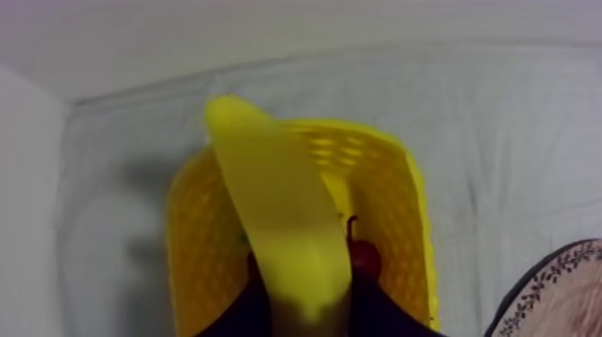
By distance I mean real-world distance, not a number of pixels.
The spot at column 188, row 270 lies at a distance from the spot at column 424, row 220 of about 18.5 cm.
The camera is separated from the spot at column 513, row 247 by 32.2 cm.
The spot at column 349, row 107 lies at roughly 38.0 cm from the camera.
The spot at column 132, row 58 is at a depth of 36.6 cm.
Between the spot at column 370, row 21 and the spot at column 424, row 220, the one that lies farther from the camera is the spot at column 370, row 21.
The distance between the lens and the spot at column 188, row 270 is 25.9 cm.
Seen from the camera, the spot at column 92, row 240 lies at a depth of 38.3 cm.
